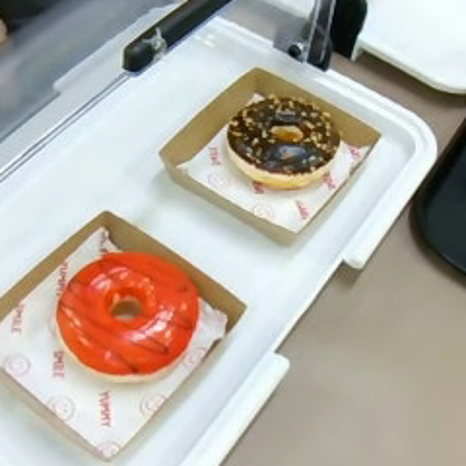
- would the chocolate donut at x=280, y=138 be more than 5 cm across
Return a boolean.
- True
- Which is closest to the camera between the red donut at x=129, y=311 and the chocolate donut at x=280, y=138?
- The red donut
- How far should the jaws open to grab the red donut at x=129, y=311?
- About 9.3 cm
